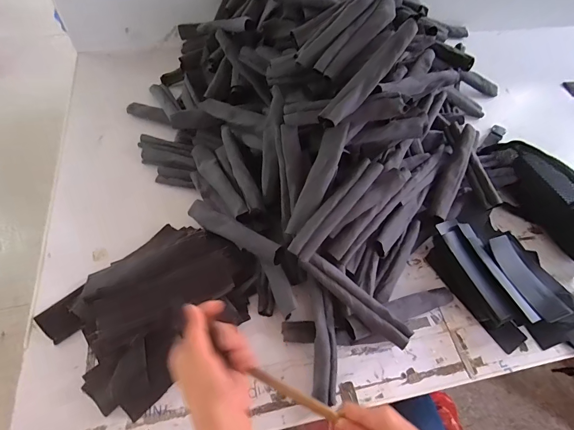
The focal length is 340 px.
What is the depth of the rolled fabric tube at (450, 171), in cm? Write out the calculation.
Edges: (473, 127), (432, 216)
Physical span ≈ 17.4 cm
Span in the image = √((473 − 432)² + (216 − 127)²) = 98 px
Distance = focal length × physical span / span in the image = 340 × 17.4 / 98 = 60.4 cm
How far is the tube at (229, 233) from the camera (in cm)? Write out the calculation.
Edges: (190, 207), (275, 255)
Physical span ≈ 15.6 cm
Span in the image = √((275 − 190)² + (255 − 207)²) = 98 px
Distance = focal length × physical span / span in the image = 340 × 15.6 / 98 = 54.1 cm
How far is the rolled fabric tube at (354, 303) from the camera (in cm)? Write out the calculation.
Edges: (309, 259), (407, 344)
Physical span ≈ 18.9 cm
Span in the image = √((407 − 309)² + (344 − 259)²) = 130 px
Distance = focal length × physical span / span in the image = 340 × 18.9 / 130 = 49.4 cm
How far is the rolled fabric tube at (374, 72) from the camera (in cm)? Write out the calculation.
Edges: (417, 24), (327, 122)
Physical span ≈ 18.4 cm
Span in the image = √((417 − 327)² + (122 − 24)²) = 133 px
Distance = focal length × physical span / span in the image = 340 × 18.4 / 133 = 47.0 cm
